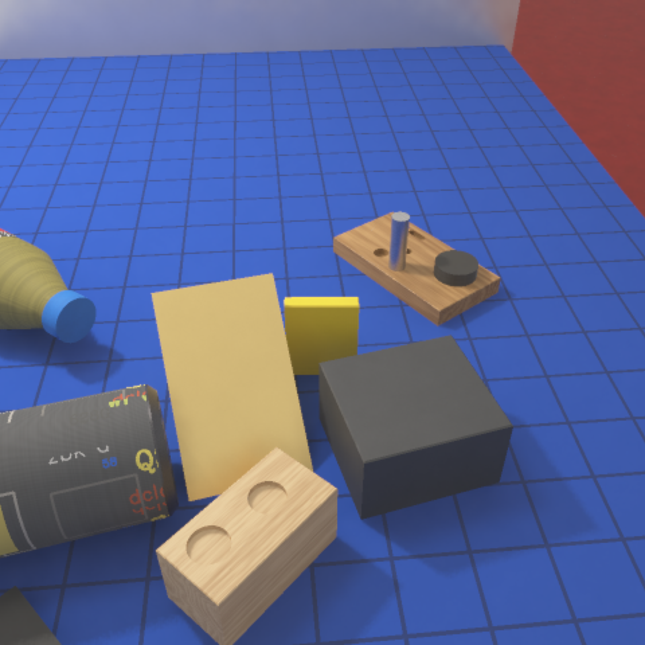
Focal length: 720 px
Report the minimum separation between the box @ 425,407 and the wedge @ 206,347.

approximately 13mm

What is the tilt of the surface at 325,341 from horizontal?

approximately 90°

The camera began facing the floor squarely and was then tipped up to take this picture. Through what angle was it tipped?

approximately 50°

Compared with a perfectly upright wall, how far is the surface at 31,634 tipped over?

approximately 90°

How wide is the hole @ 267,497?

approximately 18mm

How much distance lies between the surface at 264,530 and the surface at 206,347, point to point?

approximately 113mm

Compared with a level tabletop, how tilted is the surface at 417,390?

approximately 0°

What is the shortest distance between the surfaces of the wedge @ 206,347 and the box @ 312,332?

approximately 4mm

